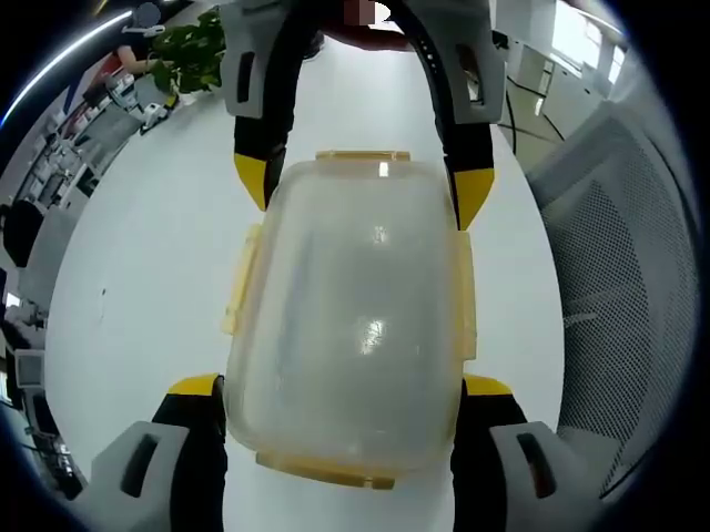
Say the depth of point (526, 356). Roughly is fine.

approx. 139 mm

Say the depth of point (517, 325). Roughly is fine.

approx. 151 mm

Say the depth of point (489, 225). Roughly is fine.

approx. 189 mm

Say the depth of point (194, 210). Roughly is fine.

approx. 246 mm

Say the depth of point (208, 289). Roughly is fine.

approx. 197 mm

